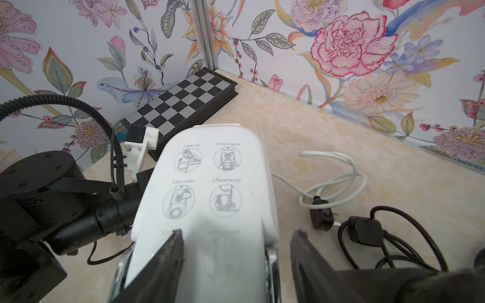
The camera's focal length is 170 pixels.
Question: Relative to the hand, does the chessboard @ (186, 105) fall on the left or right?
Answer: Left

Question: If we only count the gripper's forward direction, how far is the chessboard from the fingertips?
Answer: Roughly 16.4 inches

Question: is the gripper right of the black plug @ (366, 232)
Answer: No

Question: Forward distance along the gripper's axis, fingertips to the black plug @ (366, 232)?
Answer: Roughly 4.9 inches

